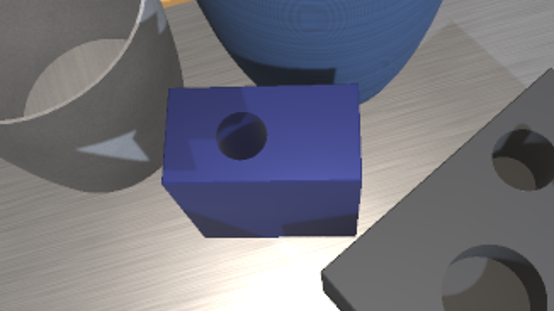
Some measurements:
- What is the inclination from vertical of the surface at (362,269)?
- 90 deg.
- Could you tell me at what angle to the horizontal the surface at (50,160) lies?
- 87 deg.
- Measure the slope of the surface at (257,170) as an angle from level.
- 0 deg.
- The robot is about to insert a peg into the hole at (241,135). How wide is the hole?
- 0.016m.
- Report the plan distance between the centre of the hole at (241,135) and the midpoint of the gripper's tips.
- 0.076m.
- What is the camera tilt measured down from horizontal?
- 71 deg.
